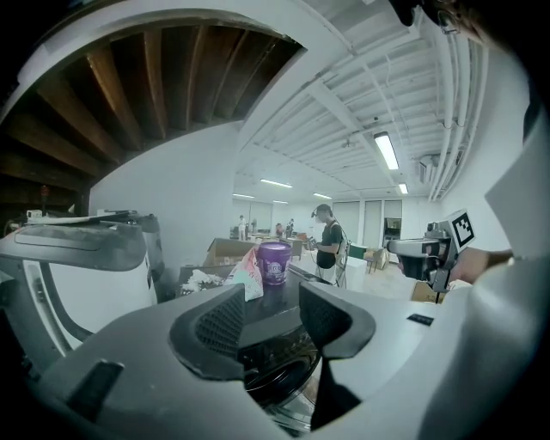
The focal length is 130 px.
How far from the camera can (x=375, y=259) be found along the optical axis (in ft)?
10.88

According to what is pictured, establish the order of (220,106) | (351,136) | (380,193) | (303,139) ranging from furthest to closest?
(380,193)
(303,139)
(351,136)
(220,106)

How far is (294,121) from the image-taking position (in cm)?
159.5

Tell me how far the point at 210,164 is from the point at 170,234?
912mm

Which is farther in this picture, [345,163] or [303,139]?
[345,163]

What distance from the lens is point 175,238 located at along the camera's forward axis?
123.3 centimetres

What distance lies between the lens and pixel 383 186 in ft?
10.79

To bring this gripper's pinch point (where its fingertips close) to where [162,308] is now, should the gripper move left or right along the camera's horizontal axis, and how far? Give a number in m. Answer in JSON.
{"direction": "left", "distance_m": 0.066}

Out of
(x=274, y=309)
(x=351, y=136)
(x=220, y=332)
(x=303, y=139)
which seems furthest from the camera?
(x=303, y=139)

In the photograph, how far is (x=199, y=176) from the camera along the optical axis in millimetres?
1336

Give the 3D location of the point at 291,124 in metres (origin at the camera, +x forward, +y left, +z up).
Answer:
(1.660, -0.310, 1.458)

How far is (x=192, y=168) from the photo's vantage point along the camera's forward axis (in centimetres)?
127.2

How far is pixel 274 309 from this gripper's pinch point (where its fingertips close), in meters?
0.36

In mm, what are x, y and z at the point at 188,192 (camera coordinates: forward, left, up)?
(1285, 913, 329)

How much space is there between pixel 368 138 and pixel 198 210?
2518 millimetres

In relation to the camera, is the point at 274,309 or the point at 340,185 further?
the point at 340,185

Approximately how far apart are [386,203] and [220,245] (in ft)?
19.00

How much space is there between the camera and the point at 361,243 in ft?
14.56

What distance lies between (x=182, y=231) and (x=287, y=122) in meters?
2.02

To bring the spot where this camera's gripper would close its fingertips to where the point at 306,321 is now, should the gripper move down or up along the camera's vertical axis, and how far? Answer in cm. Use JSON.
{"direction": "down", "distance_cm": 1.9}

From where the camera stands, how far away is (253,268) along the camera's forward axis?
462mm

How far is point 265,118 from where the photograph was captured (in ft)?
4.28

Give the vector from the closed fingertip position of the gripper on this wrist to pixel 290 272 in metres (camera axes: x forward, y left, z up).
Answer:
(0.586, -0.104, -0.235)

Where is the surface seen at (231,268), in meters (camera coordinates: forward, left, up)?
(0.677, 0.217, -0.259)

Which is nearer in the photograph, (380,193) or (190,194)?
(190,194)

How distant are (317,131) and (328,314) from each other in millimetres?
2356

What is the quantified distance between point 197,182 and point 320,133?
1957mm
